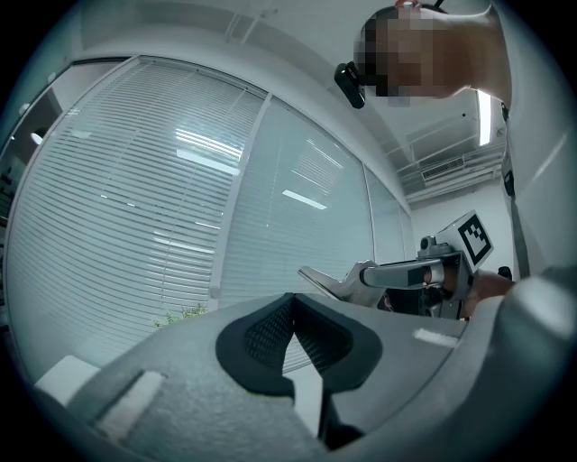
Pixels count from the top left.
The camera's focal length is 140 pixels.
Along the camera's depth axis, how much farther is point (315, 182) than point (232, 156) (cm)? approximately 23.5 centimetres
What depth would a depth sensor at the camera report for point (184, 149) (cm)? approximately 41.7 centimetres
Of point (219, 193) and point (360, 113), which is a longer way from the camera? point (360, 113)
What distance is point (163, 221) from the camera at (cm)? approximately 35.0 centimetres
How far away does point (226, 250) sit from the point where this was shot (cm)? approximately 44.9 centimetres
